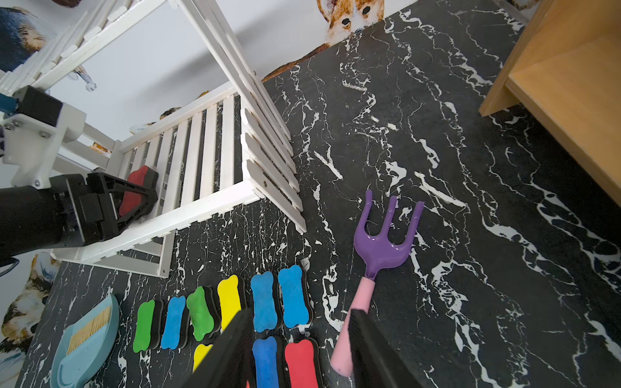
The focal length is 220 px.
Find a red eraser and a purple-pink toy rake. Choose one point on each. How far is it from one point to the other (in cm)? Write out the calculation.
Red eraser: pixel (300, 353), depth: about 26.3 cm
Purple-pink toy rake: pixel (382, 255), depth: about 28.0 cm
Offset across the image: about 15.0 cm
Depth offset = 28.0 - 26.3 = 1.7 cm
Distance = sqrt(offset across the image^2 + depth offset^2) = sqrt(15.0^2 + 1.7^2) = 15.1 cm
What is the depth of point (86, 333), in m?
0.424
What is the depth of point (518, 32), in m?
0.342
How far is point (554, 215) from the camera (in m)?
0.241
